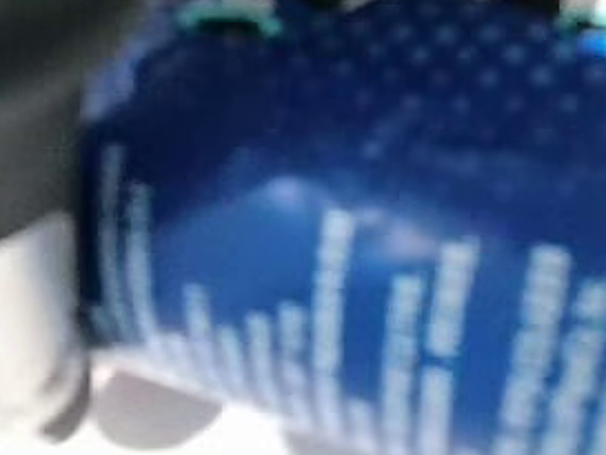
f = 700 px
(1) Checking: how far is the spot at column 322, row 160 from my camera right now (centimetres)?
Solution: Depth: 7.4 cm.
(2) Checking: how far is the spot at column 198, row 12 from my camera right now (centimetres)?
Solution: Depth: 9.0 cm.
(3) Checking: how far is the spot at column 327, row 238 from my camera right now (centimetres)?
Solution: Depth: 7.3 cm.
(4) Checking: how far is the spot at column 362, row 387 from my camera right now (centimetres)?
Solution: Depth: 7.9 cm.
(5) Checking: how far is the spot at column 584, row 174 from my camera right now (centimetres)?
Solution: Depth: 7.3 cm.
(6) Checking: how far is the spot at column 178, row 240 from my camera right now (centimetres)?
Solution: Depth: 8.1 cm.
